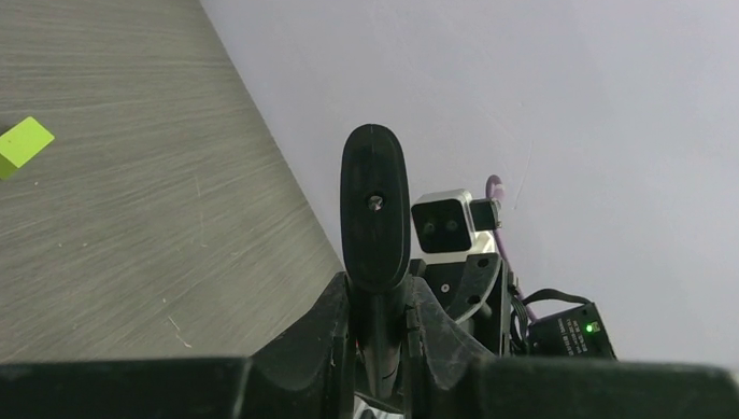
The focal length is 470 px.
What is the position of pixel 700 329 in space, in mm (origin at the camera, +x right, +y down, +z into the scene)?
(544, 196, 730)

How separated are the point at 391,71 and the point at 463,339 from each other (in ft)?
2.308

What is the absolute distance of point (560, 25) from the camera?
67.0 centimetres

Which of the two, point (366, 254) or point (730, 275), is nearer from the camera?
point (366, 254)

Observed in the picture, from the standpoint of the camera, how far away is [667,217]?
699 mm

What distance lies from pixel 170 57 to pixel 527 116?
0.524 m

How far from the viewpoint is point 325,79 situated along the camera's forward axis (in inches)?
30.59

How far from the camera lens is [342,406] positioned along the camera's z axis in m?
0.087

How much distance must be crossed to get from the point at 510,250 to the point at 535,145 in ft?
0.585

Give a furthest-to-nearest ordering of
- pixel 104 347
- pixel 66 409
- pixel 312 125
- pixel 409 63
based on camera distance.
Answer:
pixel 312 125
pixel 409 63
pixel 104 347
pixel 66 409

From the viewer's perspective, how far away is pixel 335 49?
760mm

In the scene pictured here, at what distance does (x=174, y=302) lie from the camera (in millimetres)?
483

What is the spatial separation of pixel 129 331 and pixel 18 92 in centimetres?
23.9

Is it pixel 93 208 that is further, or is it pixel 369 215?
pixel 93 208

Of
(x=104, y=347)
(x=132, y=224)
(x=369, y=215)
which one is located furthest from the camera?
(x=132, y=224)

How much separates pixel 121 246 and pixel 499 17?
1.924 feet

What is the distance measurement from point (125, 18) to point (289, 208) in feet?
1.105

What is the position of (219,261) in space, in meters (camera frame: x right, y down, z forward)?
(-0.180, 0.063, 0.566)

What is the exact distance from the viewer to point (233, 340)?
530mm

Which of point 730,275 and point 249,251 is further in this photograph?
point 730,275

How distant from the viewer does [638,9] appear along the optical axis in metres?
0.639

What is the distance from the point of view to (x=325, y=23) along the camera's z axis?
754mm

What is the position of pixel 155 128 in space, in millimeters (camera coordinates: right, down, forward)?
(-255, -96, 565)
